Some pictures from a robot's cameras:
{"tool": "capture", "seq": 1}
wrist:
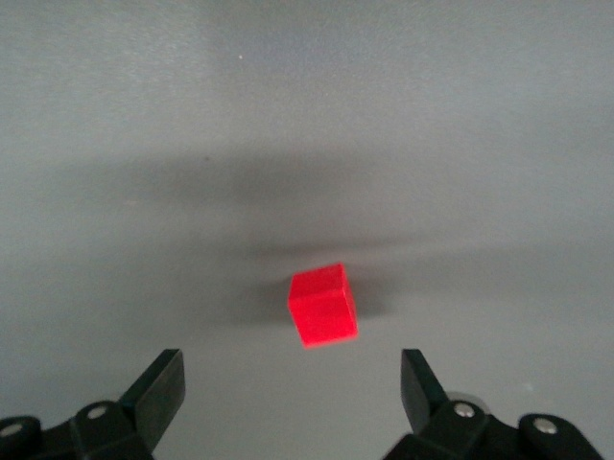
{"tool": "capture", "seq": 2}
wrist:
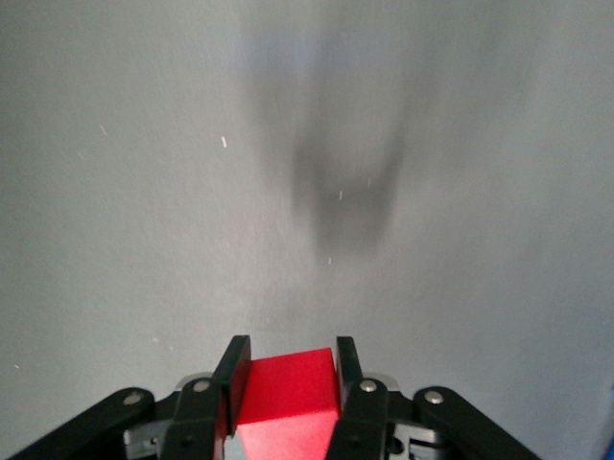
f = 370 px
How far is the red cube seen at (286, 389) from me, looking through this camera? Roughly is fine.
about 13 cm
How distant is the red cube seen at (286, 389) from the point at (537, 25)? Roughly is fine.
about 20 cm
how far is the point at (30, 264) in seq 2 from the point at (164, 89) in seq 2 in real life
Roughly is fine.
about 14 cm
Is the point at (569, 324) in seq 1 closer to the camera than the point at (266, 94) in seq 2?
no
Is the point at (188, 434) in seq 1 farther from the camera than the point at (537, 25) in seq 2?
yes
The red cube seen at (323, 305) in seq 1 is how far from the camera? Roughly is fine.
about 21 cm
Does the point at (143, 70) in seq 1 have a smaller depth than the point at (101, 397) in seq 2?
yes
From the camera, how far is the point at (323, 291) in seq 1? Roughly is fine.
about 21 cm
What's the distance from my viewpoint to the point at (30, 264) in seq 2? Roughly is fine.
about 23 cm
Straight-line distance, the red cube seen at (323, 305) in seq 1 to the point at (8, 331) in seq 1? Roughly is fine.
about 25 cm
